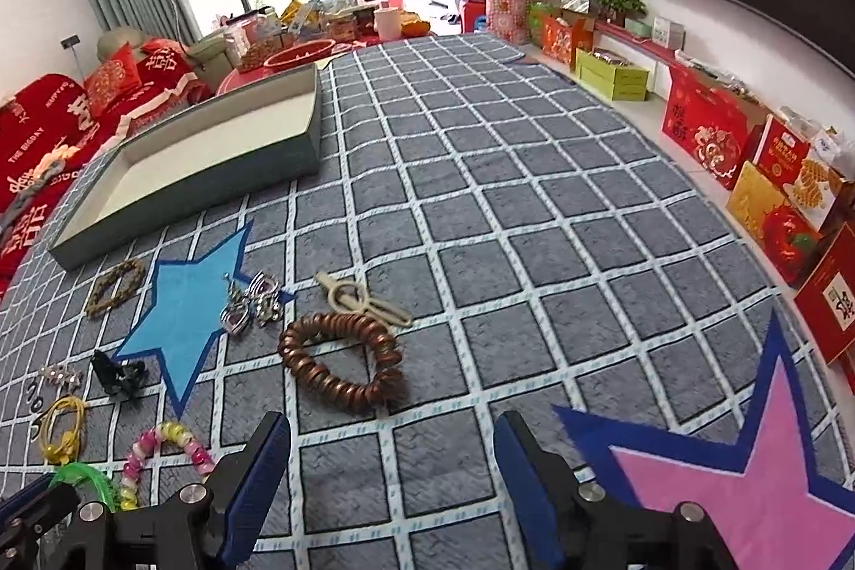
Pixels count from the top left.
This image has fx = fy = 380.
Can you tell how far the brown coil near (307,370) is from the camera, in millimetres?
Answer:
159
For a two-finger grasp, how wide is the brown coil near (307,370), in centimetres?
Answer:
5.3
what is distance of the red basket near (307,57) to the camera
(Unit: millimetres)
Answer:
672
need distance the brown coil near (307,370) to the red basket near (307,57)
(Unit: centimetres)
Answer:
81.7
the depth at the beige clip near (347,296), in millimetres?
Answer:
188
